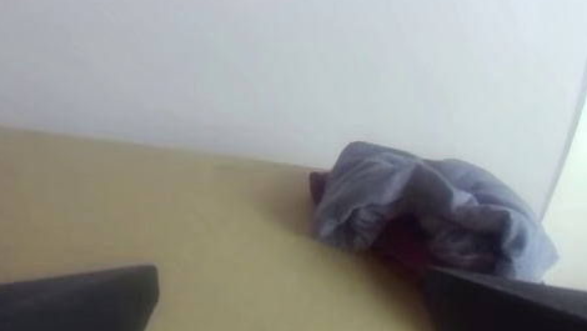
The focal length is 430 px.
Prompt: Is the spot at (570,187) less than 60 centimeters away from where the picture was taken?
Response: nope

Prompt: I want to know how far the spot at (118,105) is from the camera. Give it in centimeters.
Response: The camera is 67.5 centimeters from the spot at (118,105).

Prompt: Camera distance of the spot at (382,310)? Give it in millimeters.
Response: It's 339 millimeters away.

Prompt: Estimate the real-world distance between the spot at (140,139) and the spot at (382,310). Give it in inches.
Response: roughly 20.4 inches

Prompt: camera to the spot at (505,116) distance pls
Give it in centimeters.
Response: 69.5 centimeters.

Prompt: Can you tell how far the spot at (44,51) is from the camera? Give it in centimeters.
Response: The depth is 63.0 centimeters.

